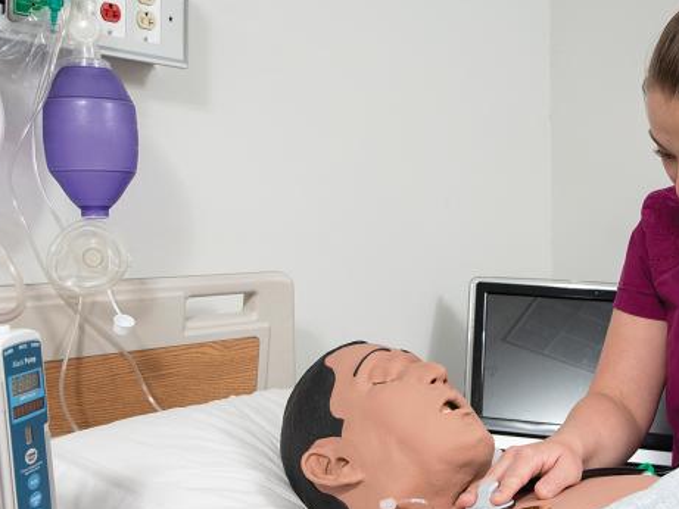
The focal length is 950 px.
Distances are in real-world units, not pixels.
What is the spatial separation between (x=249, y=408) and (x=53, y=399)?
1.02 feet

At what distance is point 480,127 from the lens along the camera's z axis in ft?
8.26

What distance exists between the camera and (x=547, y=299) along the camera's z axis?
7.32 ft

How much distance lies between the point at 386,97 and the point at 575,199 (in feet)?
2.44

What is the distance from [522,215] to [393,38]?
678 millimetres

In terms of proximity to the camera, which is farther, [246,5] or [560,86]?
[560,86]

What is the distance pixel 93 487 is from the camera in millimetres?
1300

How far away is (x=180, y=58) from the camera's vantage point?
1718mm

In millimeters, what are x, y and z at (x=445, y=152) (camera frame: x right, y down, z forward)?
(270, -258, 2407)

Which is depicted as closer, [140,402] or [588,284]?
[140,402]

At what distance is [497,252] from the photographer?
258cm

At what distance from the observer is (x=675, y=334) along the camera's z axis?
57.4 inches

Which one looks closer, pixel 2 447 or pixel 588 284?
pixel 2 447

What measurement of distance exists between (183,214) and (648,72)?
90 cm

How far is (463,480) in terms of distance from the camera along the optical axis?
130cm

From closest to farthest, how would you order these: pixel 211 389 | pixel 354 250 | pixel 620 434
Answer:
pixel 620 434, pixel 211 389, pixel 354 250

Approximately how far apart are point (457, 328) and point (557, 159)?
621 mm

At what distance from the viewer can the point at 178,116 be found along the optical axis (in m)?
1.81

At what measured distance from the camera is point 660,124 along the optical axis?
1270mm

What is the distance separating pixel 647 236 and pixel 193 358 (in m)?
0.81

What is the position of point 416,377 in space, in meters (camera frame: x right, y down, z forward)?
(0.11, 0.18, 1.34)

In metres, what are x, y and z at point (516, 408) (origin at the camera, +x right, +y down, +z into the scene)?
(0.41, 0.36, 2.19)

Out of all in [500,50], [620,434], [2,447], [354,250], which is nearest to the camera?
[2,447]
